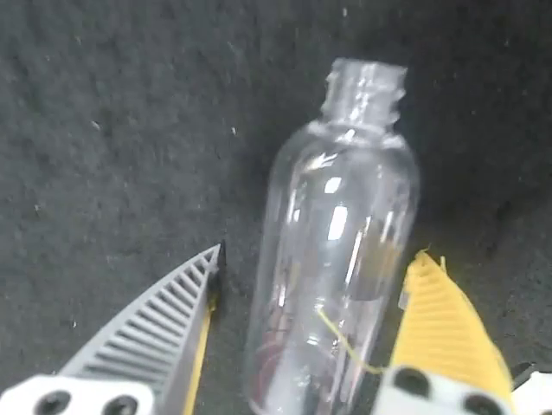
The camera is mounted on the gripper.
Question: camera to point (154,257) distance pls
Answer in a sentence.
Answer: Point (154,257) sits 15 centimeters from the camera.

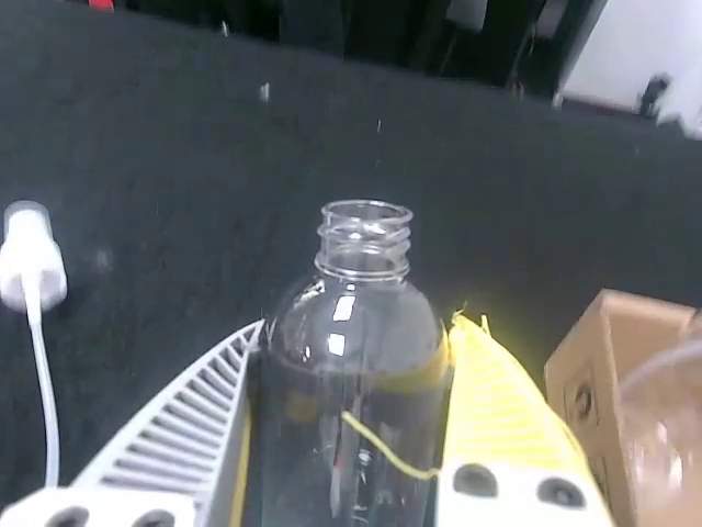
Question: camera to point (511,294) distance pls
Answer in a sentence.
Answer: Point (511,294) sits 26 centimeters from the camera.

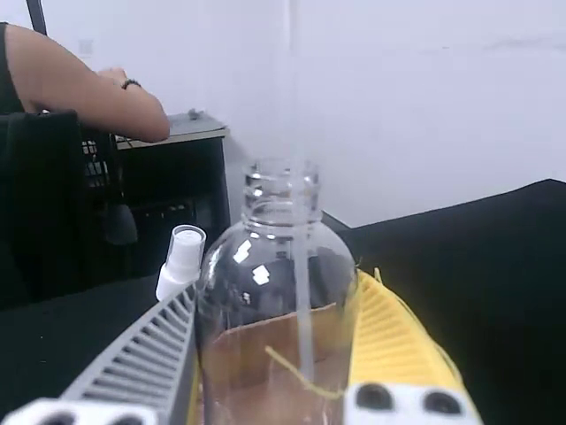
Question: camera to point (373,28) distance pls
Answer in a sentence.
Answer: Point (373,28) sits 114 centimeters from the camera.

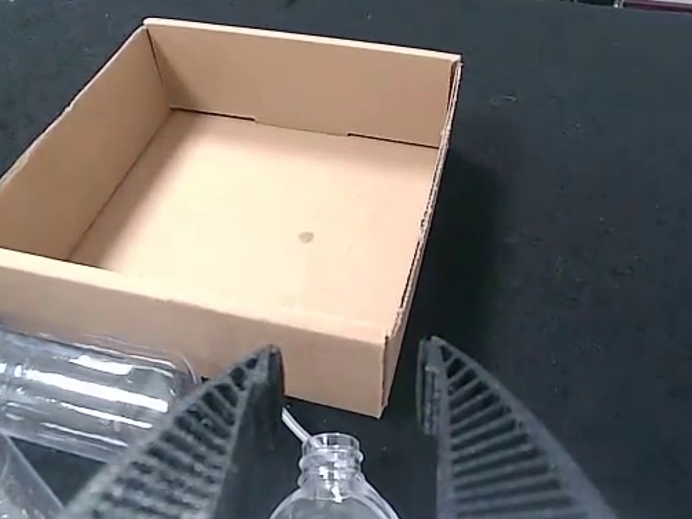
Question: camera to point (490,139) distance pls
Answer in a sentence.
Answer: Point (490,139) sits 29 centimeters from the camera.

